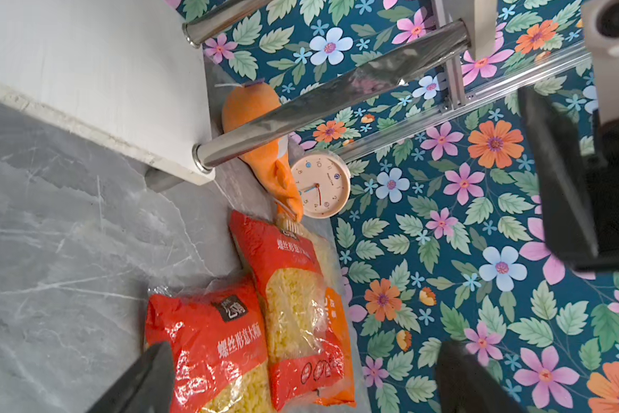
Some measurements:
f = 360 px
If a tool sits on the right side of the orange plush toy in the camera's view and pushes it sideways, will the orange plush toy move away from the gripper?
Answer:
yes
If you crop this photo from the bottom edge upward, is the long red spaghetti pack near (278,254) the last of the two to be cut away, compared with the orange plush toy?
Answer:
no
